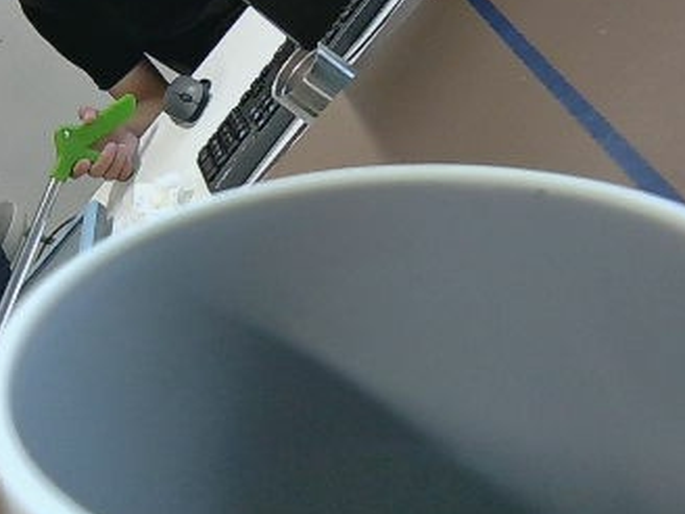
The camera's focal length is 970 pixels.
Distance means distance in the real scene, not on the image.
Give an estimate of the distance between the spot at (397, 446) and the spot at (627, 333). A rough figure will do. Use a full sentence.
The spot at (627, 333) lies at a distance from the spot at (397, 446) of about 4 cm.
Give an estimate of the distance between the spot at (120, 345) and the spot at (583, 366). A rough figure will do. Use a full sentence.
The spot at (583, 366) lies at a distance from the spot at (120, 345) of about 7 cm.
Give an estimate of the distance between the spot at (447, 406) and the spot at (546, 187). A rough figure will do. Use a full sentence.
The spot at (546, 187) lies at a distance from the spot at (447, 406) of about 4 cm.
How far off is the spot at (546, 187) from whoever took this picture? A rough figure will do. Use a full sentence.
The picture puts the spot at (546, 187) at a depth of 15 cm.
